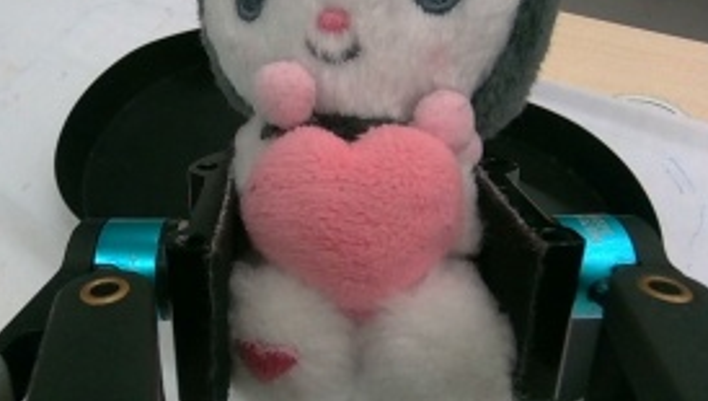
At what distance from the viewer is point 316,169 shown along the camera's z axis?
3.14 inches

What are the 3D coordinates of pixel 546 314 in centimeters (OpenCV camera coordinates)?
(2.6, 1.5, 8.1)

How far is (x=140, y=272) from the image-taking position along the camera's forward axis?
78 millimetres

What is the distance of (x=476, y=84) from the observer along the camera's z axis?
0.294 ft

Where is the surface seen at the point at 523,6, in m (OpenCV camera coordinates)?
(0.025, -0.029, 0.084)

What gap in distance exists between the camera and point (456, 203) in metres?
0.087

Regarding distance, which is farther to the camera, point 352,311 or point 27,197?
point 27,197

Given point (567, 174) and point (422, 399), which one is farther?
point (567, 174)

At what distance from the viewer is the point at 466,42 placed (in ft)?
0.279

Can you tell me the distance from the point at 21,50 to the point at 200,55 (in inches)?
6.36

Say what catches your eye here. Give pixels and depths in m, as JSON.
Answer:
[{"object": "plush toy", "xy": [360, 122], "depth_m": 0.087}]

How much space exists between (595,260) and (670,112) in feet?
0.918

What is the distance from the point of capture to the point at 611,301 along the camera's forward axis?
75 mm

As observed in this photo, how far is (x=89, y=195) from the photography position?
0.298 m

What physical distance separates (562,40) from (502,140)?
118 millimetres

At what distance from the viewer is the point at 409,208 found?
0.081 m
